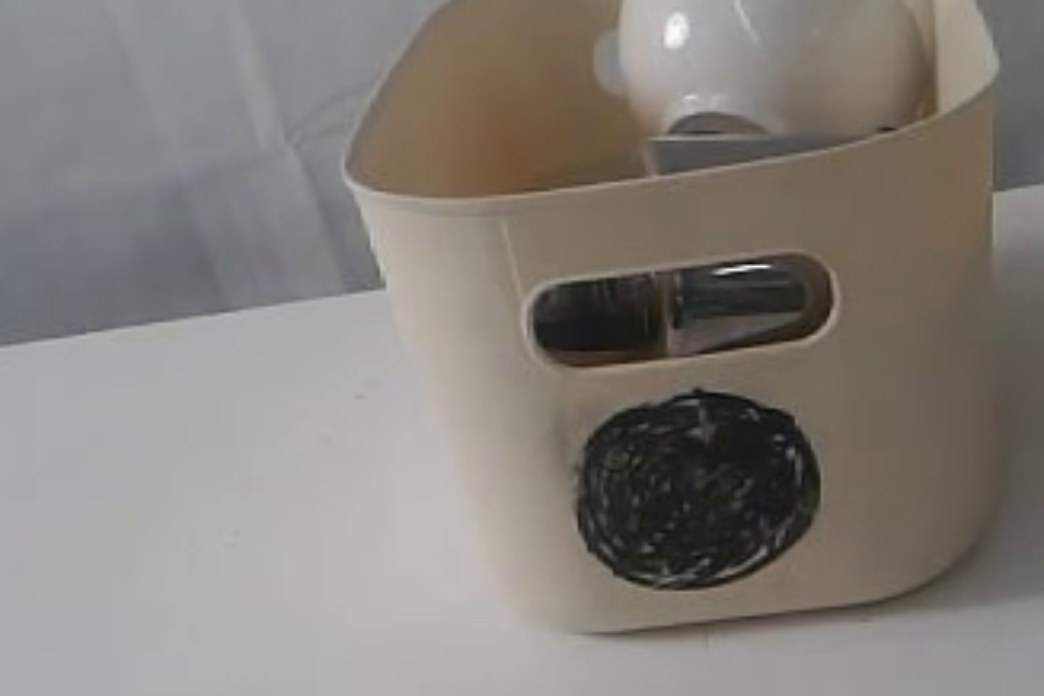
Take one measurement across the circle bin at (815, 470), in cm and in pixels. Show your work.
True span ≈ 15.5 cm
Edge pixels: (403, 332), (986, 242)
Span in pixels = √((986 − 403)² + (332 − 242)²) = 590 px
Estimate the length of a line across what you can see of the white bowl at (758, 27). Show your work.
True span ≈ 10.2 cm
Edge pixels: (620, 25), (917, 30)
Span in pixels = √((917 − 620)² + (30 − 25)²) = 297 px
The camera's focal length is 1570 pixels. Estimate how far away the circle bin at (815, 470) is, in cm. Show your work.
Distance = focal length × true span ÷ span in pixels = 1570 × 15.5 ÷ 590 = 41.2 cm
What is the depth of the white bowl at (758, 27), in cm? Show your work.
Distance = focal length × true span ÷ span in pixels = 1570 × 10.2 ÷ 297 = 53.9 cm
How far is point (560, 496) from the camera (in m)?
0.430
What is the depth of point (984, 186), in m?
0.406
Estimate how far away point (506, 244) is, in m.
0.381
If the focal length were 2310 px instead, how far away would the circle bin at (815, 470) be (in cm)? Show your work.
Distance = focal length × true span ÷ span in pixels = 2310 × 15.5 ÷ 590 = 60.7 cm
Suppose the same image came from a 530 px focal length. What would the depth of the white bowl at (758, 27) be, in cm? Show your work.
Distance = focal length × true span ÷ span in pixels = 530 × 10.2 ÷ 297 = 18.2 cm
